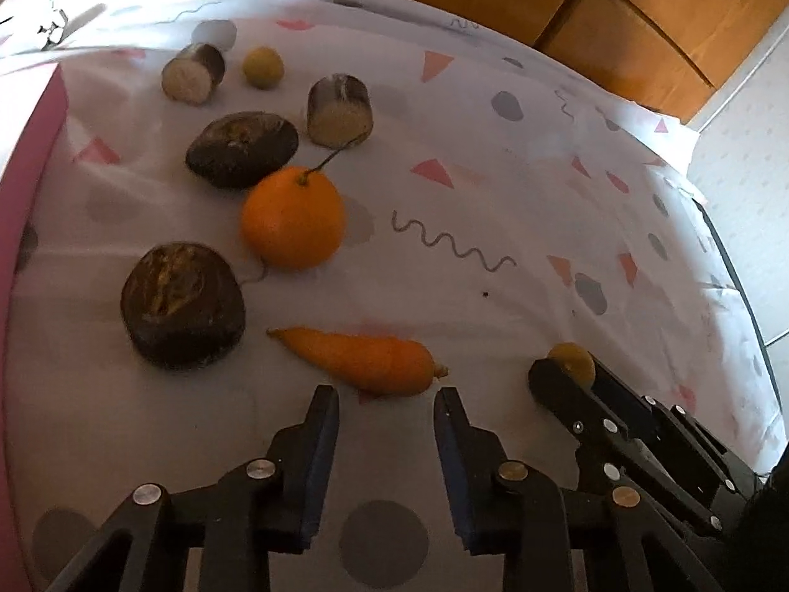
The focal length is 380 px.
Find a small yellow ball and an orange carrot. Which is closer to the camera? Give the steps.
Small yellow ball: pixel (262, 68), depth ≈ 19.3 cm
Orange carrot: pixel (362, 356), depth ≈ 13.0 cm
Comparison: 13.0 < 19.3
Closer to the camera: orange carrot
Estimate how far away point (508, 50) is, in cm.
35.9
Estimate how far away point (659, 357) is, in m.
0.211
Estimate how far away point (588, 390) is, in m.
0.138
